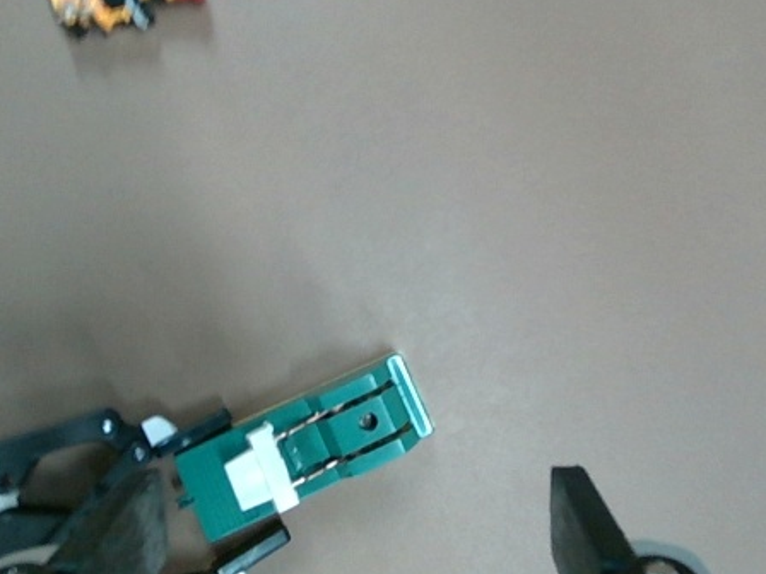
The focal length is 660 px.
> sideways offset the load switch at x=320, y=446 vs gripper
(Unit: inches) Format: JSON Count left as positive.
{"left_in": 1.0}
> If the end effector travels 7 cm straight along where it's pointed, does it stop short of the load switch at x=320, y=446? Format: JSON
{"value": true}
